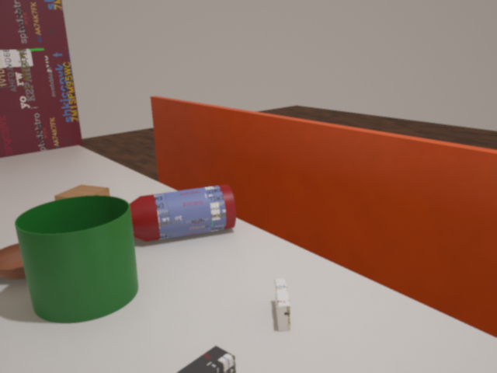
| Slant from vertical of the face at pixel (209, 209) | 20° |
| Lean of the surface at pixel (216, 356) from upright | 90° |
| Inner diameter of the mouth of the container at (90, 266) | 115 mm |
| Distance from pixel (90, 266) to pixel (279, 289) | 192 mm |
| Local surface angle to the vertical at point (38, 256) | 0° |
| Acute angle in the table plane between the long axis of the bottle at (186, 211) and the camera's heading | 73° |
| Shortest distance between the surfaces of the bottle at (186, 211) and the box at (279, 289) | 191 mm |
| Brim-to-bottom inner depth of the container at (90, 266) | 98 mm |
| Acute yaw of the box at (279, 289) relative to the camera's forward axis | 0° |
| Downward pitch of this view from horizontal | 18° |
